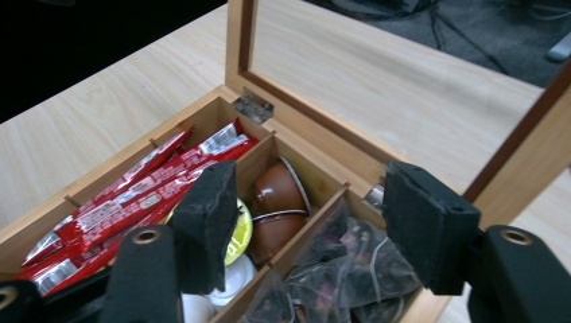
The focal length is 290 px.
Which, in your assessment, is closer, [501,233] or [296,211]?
[501,233]

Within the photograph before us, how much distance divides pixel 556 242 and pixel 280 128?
23.3 centimetres

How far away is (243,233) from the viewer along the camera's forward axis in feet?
0.600

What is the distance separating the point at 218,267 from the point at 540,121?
0.450 feet

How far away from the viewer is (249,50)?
235 mm

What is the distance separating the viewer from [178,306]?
0.048 metres

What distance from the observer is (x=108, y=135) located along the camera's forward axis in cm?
34.7

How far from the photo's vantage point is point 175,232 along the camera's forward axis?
71 mm

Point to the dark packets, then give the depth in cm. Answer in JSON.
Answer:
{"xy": [337, 273], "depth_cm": 16.5}

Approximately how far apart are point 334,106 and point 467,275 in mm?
283

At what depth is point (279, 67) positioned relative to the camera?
0.391m

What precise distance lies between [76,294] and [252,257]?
5.95 inches

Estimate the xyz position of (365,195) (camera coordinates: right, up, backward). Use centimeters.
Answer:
(5.1, -2.2, -18.5)

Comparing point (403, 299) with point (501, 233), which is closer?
point (501, 233)

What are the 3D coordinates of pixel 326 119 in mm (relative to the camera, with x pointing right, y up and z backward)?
(29, 29, -204)

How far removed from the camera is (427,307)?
0.144 metres

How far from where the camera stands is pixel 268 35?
17.29 inches

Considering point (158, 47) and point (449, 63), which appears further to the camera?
point (158, 47)
